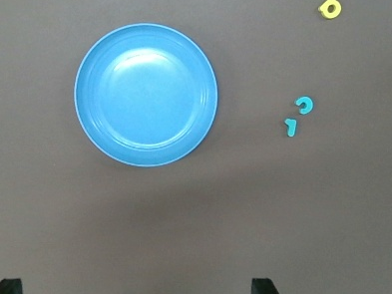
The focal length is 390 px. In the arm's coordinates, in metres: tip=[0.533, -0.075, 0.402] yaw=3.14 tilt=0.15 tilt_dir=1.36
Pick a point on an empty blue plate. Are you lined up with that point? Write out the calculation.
Empty blue plate: pixel (146, 94)
Spot straight below the gripper: (163, 119)
Gap right in the picture ≈ -0.024 m
Gap up in the picture ≈ 0.035 m
Picture right, in the arm's axes = (cos(yaw), sin(yaw)) = (cos(3.14), sin(3.14)) = (-1.000, 0.002)
Picture up, in the arm's axes = (-sin(yaw), cos(yaw)) = (-0.002, -1.000)
Move = gap right × picture right + gap up × picture up = -0.024 × (-1.000, 0.002) + 0.035 × (-0.002, -1.000) = (0.024, -0.035) m
Target = tip + move = (0.533, -0.075) + (0.024, -0.035) = (0.557, -0.110) m
Length of the move = √(0.024² + (-0.035)²) = 0.042 m
Lined up (within 0.02 m)? 0.042 ≥ 0.02, so no
